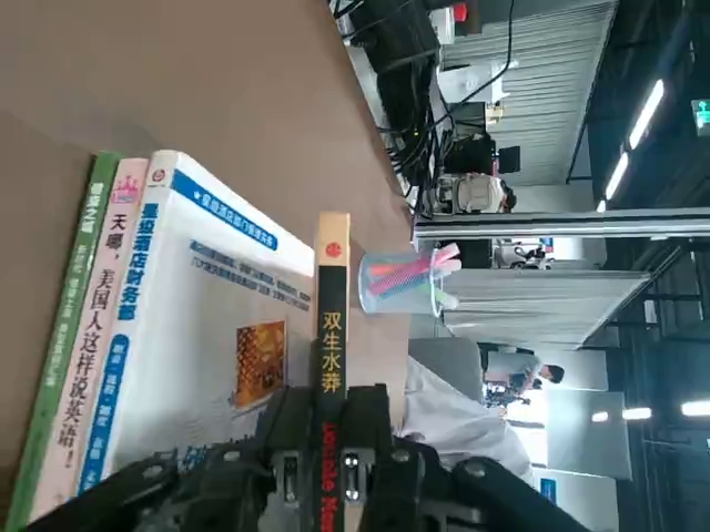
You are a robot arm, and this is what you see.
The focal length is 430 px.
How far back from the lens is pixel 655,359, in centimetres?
~527.8 cm

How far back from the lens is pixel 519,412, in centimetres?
~630.5 cm

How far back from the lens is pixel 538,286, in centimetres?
~522.7 cm

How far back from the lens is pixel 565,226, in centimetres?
~81.4 cm

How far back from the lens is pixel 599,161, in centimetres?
~550.5 cm

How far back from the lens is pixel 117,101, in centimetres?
~20.8 cm

